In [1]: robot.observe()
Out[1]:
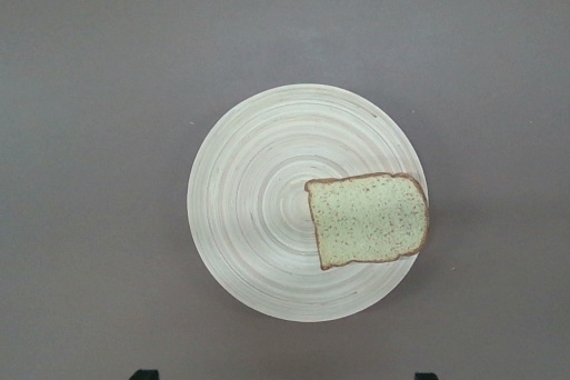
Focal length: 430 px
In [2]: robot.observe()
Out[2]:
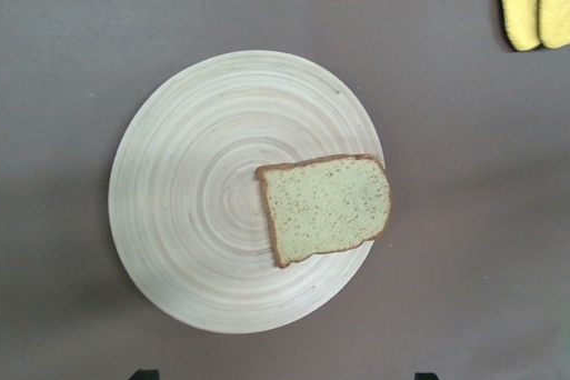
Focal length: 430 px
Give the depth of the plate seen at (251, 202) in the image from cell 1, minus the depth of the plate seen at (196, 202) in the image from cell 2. 4.5 inches
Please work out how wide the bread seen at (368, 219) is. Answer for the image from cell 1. Approx. 5.5 inches
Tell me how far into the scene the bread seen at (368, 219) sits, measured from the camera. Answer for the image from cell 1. Approx. 20.6 inches
